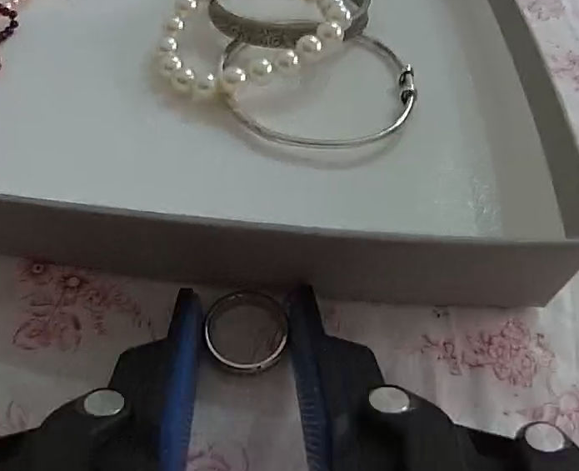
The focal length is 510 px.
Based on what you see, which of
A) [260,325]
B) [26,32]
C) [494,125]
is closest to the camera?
[260,325]

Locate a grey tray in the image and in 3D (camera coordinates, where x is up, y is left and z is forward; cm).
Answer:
[163,231], at (0.1, 2.7, 10.9)

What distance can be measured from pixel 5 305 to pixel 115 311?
1.30 inches

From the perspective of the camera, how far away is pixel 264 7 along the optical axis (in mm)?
195

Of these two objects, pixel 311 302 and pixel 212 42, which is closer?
pixel 311 302

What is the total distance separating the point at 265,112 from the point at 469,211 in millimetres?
74

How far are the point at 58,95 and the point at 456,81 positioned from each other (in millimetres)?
150

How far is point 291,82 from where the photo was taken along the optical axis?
17.8 cm

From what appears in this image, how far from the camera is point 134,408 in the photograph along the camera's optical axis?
0.079m

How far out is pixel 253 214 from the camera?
14.7cm

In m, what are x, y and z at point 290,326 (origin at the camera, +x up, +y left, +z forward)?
(-0.021, 0.000, 0.118)

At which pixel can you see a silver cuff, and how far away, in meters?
(270, 30), 0.175 meters

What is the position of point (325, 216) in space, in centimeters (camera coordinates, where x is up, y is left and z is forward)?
(0.5, -1.0, 14.8)

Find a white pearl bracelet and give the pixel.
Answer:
(182, 68)

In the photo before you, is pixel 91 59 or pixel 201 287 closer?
pixel 201 287

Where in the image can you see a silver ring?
(245, 362)

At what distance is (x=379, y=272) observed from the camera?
4.63 inches

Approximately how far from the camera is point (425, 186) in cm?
15.5

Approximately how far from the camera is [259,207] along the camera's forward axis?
5.85 inches

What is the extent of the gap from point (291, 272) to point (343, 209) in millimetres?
36

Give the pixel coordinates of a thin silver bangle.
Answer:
[331,127]

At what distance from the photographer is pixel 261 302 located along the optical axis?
132 mm
